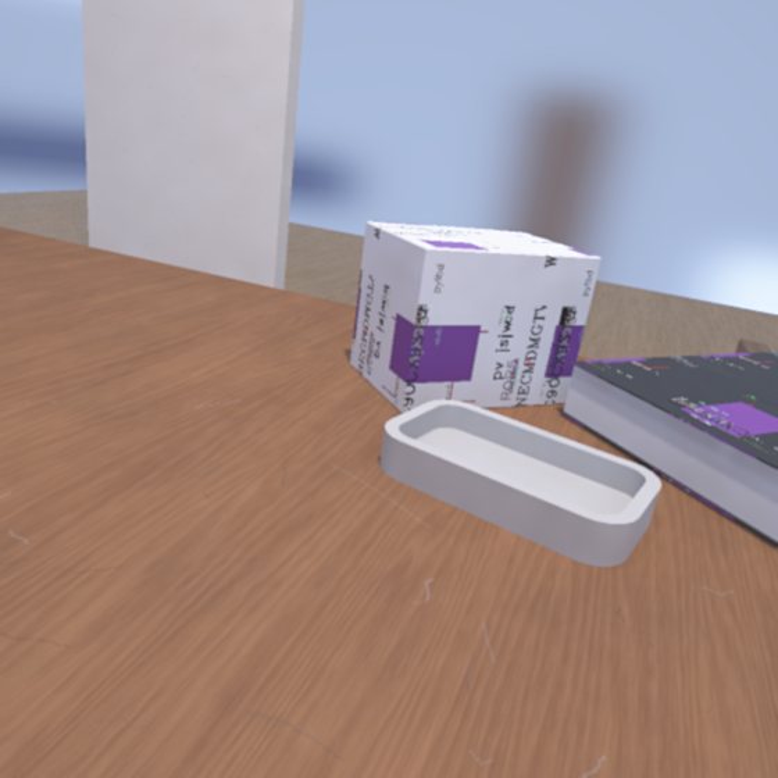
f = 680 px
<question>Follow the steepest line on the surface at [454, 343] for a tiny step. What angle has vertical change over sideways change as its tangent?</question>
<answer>90°</answer>
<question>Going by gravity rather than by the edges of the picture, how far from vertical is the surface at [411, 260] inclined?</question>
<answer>0°</answer>
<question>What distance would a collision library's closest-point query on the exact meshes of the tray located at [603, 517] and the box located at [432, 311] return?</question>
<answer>0.9 inches</answer>
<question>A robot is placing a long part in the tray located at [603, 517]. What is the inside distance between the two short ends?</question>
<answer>3.7 inches</answer>
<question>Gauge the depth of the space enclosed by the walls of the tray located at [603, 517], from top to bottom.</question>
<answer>0.5 inches</answer>
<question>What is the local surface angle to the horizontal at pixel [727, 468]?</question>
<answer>90°</answer>
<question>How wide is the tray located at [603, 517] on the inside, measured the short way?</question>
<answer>1.9 inches</answer>
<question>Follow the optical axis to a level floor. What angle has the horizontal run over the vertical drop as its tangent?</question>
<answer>69°</answer>
